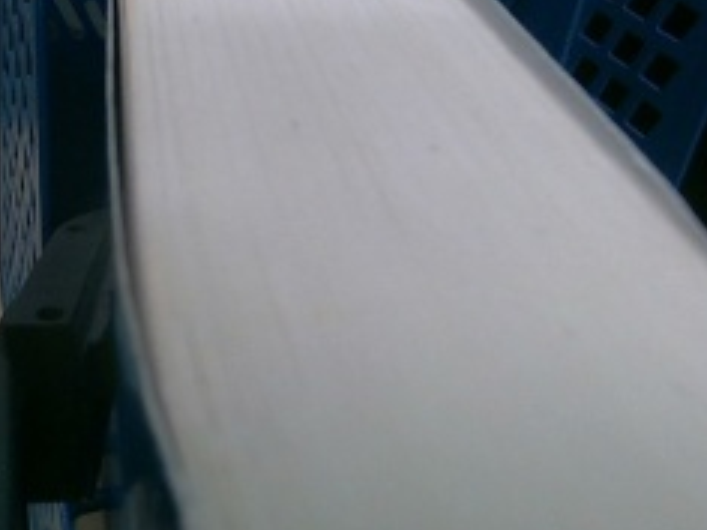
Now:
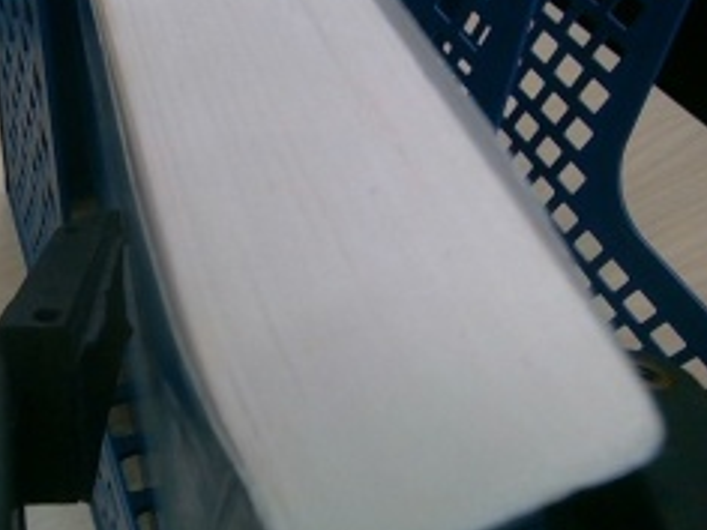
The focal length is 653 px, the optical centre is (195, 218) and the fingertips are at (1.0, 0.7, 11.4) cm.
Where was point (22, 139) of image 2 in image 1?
[15, 208]
